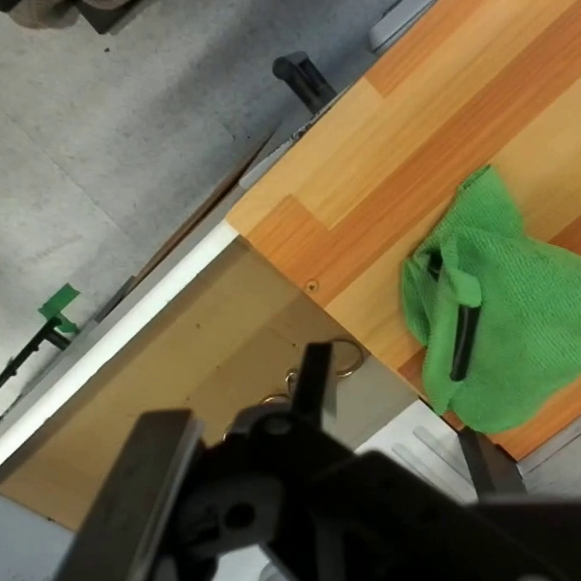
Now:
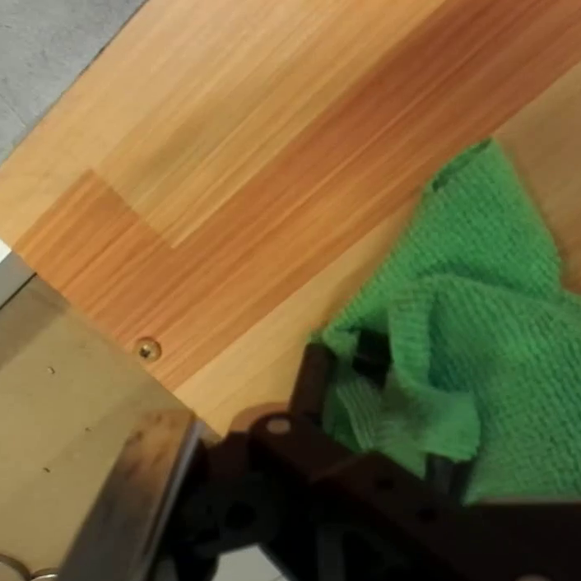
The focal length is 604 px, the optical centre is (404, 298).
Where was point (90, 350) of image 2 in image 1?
[223, 312]
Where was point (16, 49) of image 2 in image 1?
[48, 101]
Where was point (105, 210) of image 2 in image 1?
[295, 214]
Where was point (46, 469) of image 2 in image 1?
[187, 400]
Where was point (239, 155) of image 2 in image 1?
[365, 181]
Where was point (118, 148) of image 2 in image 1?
[304, 182]
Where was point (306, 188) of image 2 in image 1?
[398, 195]
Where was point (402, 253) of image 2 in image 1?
[449, 222]
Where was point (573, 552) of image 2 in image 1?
on the gripper
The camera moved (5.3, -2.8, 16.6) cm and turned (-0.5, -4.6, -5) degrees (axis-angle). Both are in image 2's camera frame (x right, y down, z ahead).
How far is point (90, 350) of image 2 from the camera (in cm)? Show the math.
In image 1: (223, 312)
Lens distortion: small
With the camera's turn undone = (223, 312) rotated by (0.5, 4.6, 5) degrees = (274, 293)
Parallax in x = 274 - 90 = 184 px
Pixels from centre = 274 - 404 = -130 px
Depth = (focal length * move right - pixels from centre * move ahead) / parallax = (604 * 5.3 - (-130) * 16.6) / 184 = (3201.2 - (-2158)) / 184 = 5359.2 / 184 = 29.1 cm
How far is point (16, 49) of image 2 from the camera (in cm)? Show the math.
In image 1: (48, 101)
Lens distortion: small
With the camera's turn undone = (48, 101) rotated by (0.5, 4.6, 5) degrees = (127, 76)
Parallax in x = 127 - 16 = 111 px
Pixels from centre = 127 - 404 = -277 px
Depth = (focal length * move right - pixels from centre * move ahead) / parallax = (604 * 5.3 - (-277) * 16.6) / 111 = (3201.2 - (-4598.2)) / 111 = 7799.4 / 111 = 70.3 cm
